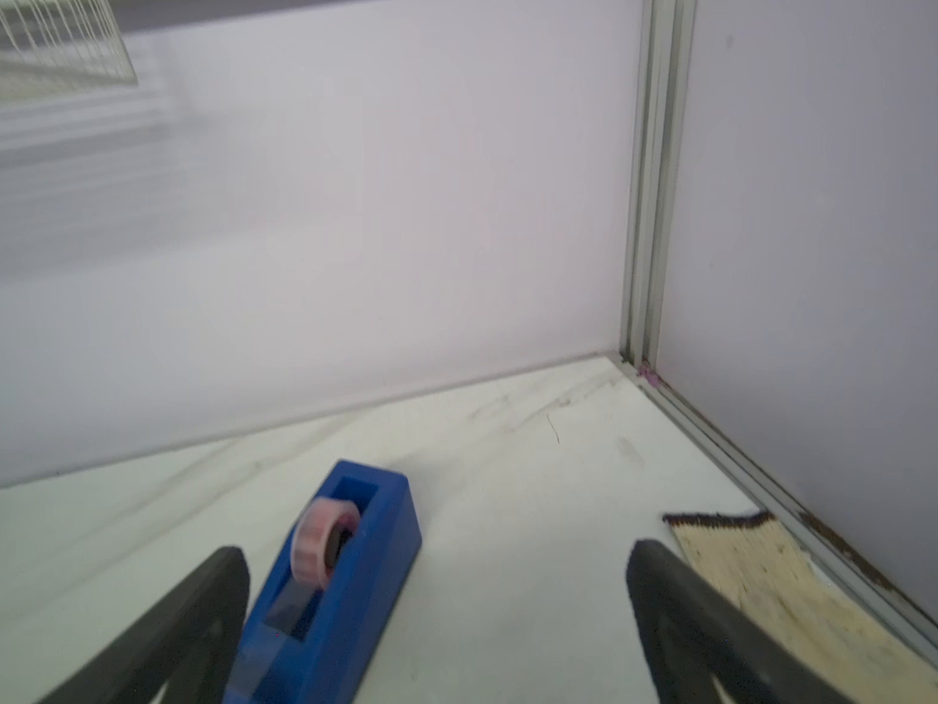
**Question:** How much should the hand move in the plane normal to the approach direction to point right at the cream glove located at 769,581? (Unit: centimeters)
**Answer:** 21 to the right, 15 down

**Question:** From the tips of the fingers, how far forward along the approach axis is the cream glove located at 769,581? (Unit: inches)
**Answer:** 4

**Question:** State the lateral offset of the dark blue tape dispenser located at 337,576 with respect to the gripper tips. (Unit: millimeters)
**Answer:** 55 to the left

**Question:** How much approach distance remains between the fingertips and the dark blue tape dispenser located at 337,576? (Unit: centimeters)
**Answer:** 8

